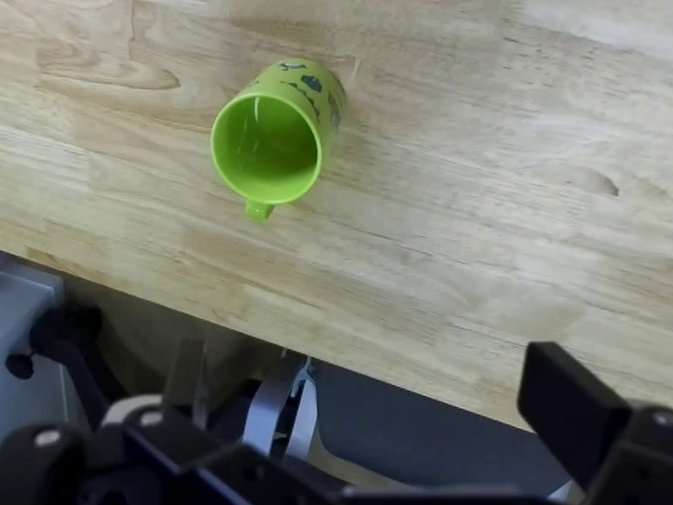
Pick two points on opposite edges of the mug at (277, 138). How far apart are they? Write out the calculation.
Physical size ≈ 12.5 cm
Edge pixels: (226, 184), (341, 81)
Apparent size = √((341 − 226)² + (184 − 81)²) = 154 px
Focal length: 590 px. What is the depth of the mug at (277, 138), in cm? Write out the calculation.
Distance from the camera = focal length × physical size / apparent size = 590 × 12.5 / 154 = 47.9 cm
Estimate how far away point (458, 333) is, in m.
0.584
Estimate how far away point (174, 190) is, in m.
0.589
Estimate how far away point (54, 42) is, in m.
0.539
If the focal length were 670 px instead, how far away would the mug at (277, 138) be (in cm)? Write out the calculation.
Distance from the camera = focal length × physical size / apparent size = 670 × 12.5 / 154 = 54.4 cm
